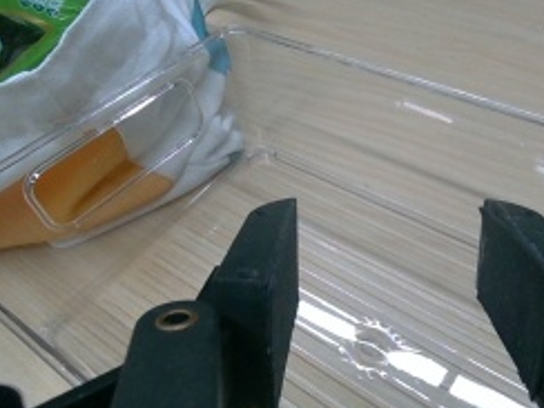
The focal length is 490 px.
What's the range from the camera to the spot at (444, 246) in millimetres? 223
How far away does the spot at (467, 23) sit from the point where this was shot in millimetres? 368
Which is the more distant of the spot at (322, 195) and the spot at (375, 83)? spot at (375, 83)
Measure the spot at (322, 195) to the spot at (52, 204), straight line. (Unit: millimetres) 127
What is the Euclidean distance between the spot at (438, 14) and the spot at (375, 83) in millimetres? 114
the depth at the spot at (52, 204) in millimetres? 233
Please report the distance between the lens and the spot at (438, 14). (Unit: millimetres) 384
